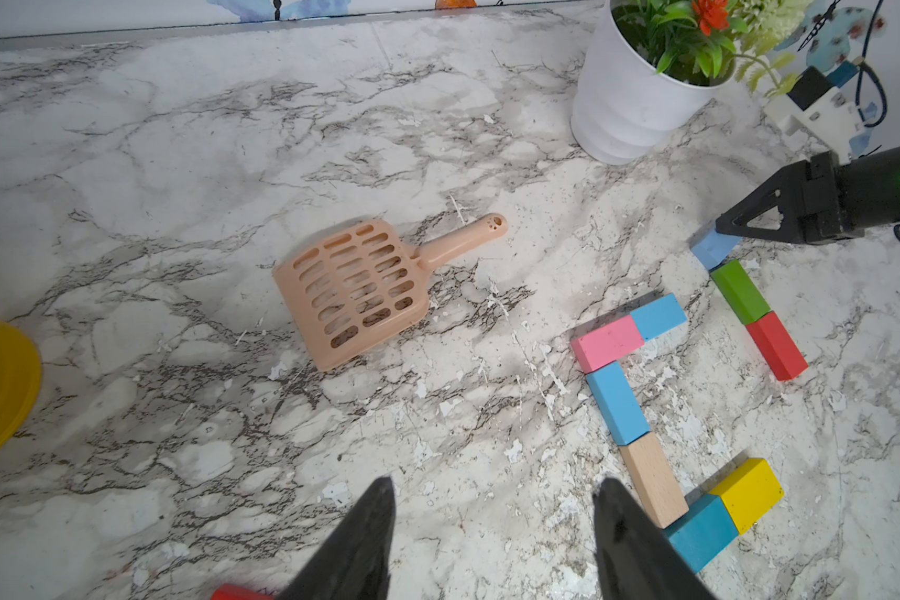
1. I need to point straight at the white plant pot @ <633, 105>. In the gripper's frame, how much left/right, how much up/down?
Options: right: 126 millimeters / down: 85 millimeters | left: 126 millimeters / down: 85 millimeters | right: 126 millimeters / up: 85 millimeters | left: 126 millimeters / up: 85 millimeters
right: 126 millimeters / up: 85 millimeters
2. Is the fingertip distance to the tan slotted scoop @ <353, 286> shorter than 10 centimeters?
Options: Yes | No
No
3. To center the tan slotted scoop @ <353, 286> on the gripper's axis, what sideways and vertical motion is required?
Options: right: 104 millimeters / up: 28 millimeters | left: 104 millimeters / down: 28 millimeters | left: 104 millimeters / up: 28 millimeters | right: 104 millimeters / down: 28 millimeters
left: 104 millimeters / down: 28 millimeters
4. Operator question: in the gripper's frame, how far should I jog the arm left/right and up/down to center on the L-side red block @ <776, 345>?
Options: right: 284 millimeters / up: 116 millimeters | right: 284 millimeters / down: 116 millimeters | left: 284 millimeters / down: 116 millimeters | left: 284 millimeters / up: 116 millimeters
right: 284 millimeters / down: 116 millimeters
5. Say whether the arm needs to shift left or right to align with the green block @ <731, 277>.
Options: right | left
right
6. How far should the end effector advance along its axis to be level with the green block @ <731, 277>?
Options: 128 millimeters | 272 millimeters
272 millimeters
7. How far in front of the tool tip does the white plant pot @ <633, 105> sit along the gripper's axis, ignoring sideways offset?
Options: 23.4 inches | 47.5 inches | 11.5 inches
11.5 inches
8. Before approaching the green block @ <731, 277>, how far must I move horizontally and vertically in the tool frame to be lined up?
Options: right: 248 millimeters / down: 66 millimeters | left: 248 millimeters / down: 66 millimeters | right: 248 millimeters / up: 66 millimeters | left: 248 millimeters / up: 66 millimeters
right: 248 millimeters / down: 66 millimeters
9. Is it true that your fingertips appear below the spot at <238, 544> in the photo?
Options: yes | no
no
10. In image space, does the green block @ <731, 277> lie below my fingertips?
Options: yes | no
no
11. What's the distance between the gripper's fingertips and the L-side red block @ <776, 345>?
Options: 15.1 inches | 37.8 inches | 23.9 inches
15.1 inches
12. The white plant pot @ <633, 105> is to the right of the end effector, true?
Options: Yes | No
Yes
